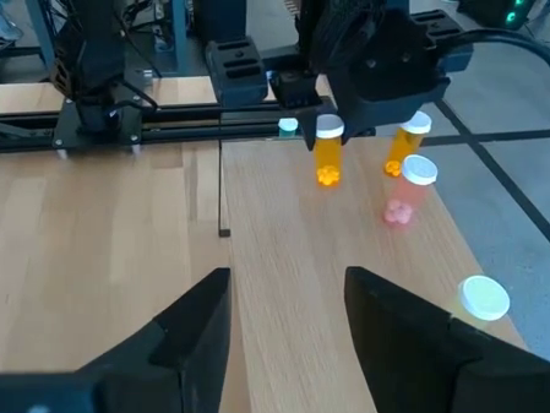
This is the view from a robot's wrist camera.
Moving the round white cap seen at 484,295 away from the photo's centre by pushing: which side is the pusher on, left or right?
Left.
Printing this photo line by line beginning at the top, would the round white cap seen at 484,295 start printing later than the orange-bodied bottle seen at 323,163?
Yes.
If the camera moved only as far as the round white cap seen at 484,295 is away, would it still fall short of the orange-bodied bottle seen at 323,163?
Yes.
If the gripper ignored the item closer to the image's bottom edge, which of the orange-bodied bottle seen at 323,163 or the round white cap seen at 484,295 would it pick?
The orange-bodied bottle.
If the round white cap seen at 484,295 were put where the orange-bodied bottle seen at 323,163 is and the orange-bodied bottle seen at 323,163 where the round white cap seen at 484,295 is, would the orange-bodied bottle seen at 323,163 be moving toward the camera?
Yes.
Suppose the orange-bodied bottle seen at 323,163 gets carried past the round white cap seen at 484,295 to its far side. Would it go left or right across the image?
Right.
